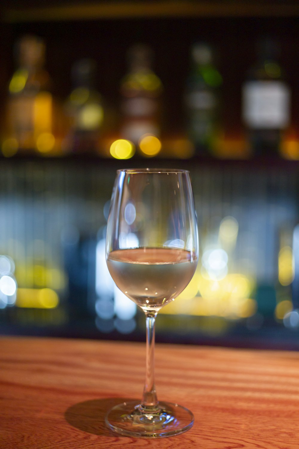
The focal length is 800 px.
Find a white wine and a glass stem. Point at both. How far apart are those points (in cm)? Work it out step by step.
White wine: pixel (152, 274), depth ≈ 67.7 cm
Glass stem: pixel (149, 365), depth ≈ 67.5 cm
Offset across the image ≈ 7.7 cm
Depth offset = 67.7 − 67.5 = 0.2 cm
Total distance = √(offset across the image² + depth offset²) = √(7.7² + 0.2²) = 7.7 cm
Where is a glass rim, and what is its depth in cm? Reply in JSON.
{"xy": [152, 170], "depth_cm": 68.4}
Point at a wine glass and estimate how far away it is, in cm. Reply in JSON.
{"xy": [150, 276], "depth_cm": 67.7}
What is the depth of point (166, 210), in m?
0.684
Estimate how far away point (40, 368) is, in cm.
77.3
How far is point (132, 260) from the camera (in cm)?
68.1
